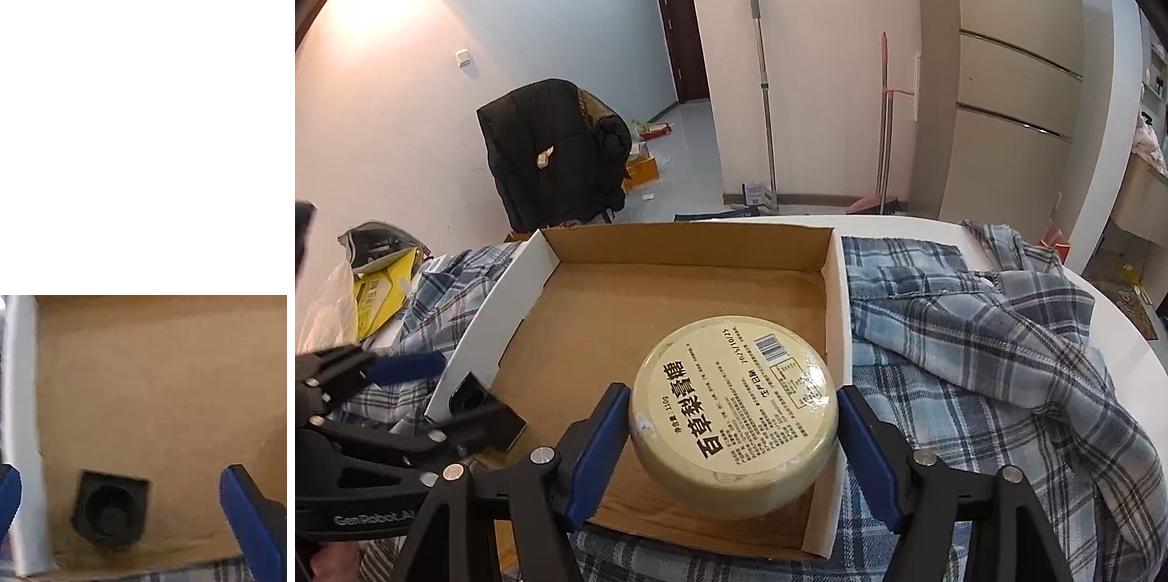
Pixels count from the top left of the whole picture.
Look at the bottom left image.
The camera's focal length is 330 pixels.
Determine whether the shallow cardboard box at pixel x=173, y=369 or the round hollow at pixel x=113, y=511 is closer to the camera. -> The round hollow.
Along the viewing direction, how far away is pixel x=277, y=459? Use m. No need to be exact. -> 0.18 m.
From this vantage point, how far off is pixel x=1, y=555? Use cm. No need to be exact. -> 16 cm.
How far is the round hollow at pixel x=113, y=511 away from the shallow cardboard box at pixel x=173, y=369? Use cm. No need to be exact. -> 10 cm.
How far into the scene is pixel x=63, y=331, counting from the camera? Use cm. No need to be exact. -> 20 cm.
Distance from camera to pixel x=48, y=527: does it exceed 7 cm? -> Yes.
